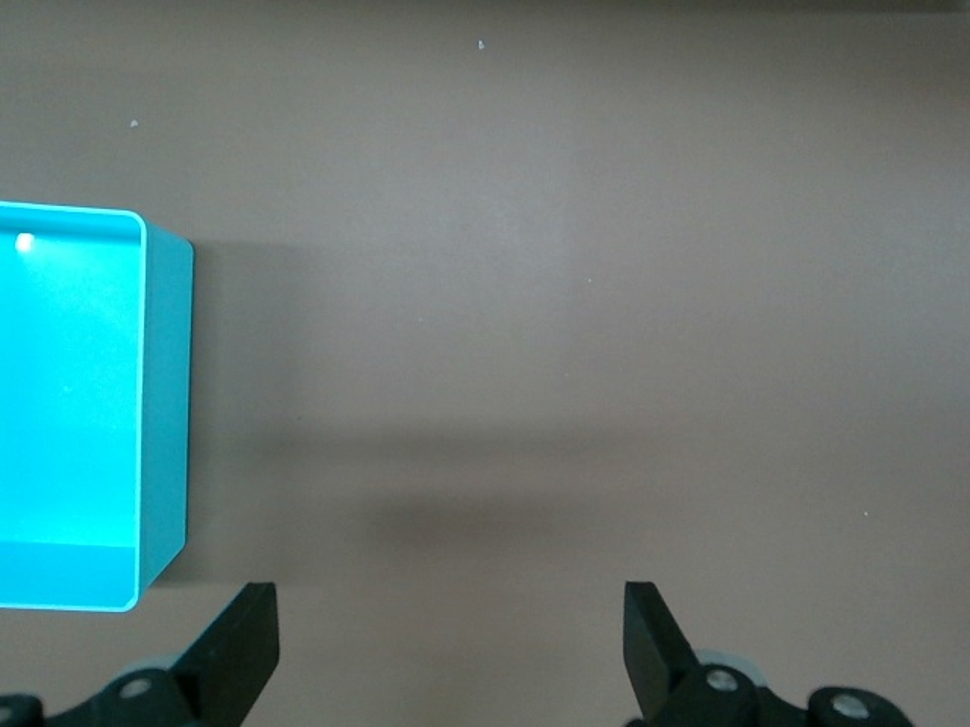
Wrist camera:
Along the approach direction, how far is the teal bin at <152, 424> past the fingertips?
About 31.4 cm.
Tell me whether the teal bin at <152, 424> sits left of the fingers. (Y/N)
Y
